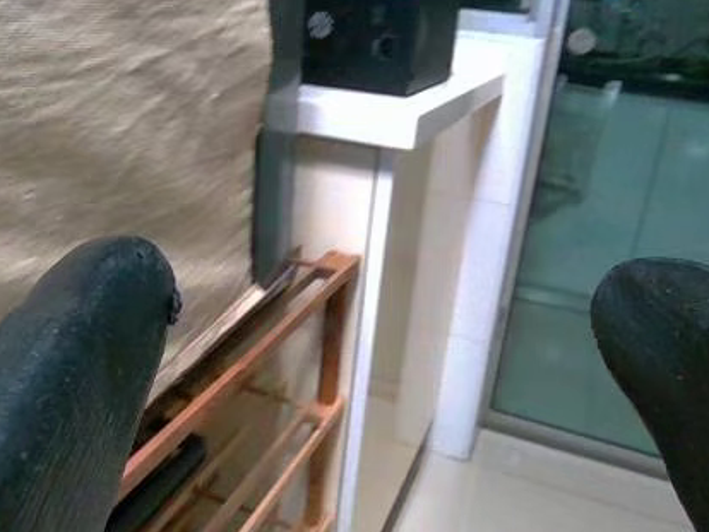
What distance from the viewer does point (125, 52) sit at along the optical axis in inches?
12.84

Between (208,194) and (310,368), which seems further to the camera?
(310,368)

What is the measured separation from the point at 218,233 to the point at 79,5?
192 millimetres

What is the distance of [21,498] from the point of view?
2.33 inches

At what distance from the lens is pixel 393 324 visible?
81.3cm

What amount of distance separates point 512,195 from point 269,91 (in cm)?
66.4

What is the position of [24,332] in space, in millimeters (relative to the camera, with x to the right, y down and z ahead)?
(-33, 6, 68)

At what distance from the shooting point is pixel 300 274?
0.677 m

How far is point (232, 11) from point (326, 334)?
0.403 m

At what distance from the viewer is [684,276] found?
0.085m

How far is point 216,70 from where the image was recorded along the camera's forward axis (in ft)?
1.326

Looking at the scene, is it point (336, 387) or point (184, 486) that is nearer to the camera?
point (184, 486)

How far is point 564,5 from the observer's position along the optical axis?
0.991 m

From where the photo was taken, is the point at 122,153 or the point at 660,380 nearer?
the point at 660,380

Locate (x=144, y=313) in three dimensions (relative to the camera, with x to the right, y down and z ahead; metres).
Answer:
(-0.028, 0.006, 0.091)

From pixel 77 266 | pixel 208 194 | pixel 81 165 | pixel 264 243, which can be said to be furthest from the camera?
pixel 264 243

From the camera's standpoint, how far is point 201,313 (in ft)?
1.491

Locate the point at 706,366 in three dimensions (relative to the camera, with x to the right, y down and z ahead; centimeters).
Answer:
(3.9, 1.1, 7.8)

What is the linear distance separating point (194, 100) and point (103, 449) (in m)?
0.339

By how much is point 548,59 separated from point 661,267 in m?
1.019

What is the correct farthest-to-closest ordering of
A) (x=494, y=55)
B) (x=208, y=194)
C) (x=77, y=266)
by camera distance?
(x=494, y=55)
(x=208, y=194)
(x=77, y=266)

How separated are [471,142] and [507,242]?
186 mm

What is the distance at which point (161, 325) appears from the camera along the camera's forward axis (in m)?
0.099
